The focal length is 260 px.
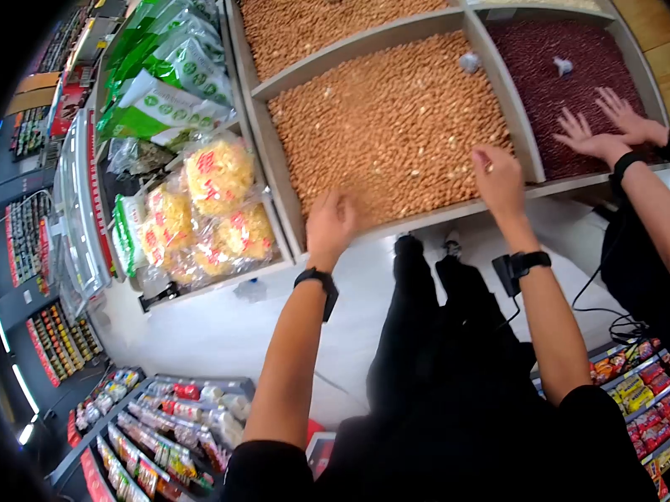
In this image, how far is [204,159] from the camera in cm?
40.7

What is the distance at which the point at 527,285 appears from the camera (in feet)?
0.927

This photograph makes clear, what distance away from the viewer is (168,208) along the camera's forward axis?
1.617ft

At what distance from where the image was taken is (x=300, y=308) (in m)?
0.320

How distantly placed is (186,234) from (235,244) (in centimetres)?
12.0

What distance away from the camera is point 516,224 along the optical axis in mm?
313

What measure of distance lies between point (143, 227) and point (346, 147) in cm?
57.1

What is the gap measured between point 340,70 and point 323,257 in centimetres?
40.1

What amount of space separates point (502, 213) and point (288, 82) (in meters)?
0.511

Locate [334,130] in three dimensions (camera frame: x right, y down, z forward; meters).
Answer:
(-0.008, -0.259, 0.512)

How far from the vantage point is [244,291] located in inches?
38.73

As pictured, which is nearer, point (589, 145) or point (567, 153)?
point (589, 145)

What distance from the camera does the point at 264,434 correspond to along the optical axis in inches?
7.86

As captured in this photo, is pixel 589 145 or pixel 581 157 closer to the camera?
pixel 589 145

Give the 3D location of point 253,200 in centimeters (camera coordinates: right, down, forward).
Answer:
(-16.9, -10.4, 51.1)

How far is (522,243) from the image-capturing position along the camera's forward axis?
303 millimetres

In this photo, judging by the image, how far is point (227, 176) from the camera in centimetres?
42.3

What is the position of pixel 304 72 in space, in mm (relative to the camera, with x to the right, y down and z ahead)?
(-81, -398, 475)

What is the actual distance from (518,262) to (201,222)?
23.49 inches

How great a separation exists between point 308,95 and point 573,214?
2.475 feet
